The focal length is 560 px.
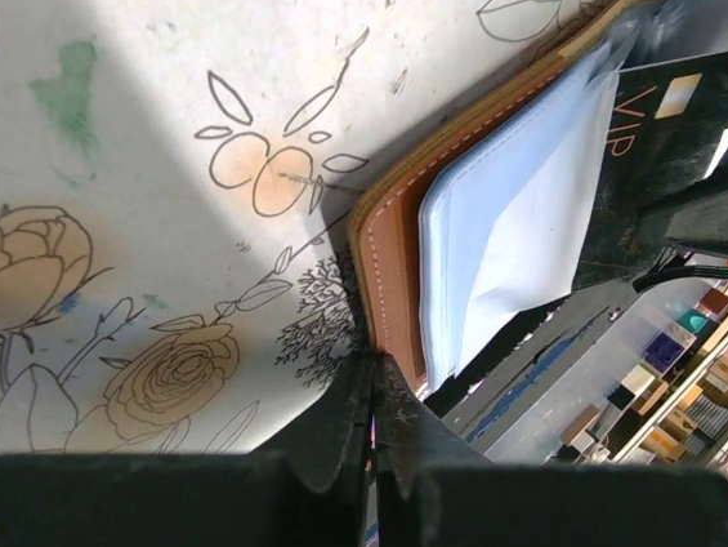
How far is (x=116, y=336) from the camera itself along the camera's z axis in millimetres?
87

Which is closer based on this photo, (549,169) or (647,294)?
(549,169)

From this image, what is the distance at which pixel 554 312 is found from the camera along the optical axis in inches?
10.21

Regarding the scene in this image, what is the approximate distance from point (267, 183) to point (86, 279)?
1.17 inches

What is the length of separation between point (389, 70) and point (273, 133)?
0.076ft

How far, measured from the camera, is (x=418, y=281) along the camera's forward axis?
13.3 centimetres

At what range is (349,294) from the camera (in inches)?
4.97

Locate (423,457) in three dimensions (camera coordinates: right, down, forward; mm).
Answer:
(8, 26, 77)

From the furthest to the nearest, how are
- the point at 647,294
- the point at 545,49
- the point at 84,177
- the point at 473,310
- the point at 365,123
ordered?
the point at 647,294 > the point at 473,310 > the point at 545,49 > the point at 365,123 > the point at 84,177

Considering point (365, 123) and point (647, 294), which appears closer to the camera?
point (365, 123)

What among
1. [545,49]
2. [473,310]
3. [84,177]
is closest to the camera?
[84,177]

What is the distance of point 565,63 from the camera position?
11.7 cm

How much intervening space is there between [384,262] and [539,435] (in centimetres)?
41.6

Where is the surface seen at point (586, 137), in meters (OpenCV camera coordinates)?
(0.055, -0.034, 0.136)

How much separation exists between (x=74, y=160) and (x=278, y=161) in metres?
0.030

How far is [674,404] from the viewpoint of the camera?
138.28 inches

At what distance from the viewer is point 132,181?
7.3 cm

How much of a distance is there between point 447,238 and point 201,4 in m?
0.071

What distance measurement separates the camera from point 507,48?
0.109 m

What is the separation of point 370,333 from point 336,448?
56mm

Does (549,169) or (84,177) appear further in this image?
(549,169)

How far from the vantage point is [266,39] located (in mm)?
73

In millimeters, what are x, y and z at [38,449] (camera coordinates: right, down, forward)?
(-53, 29, 90)
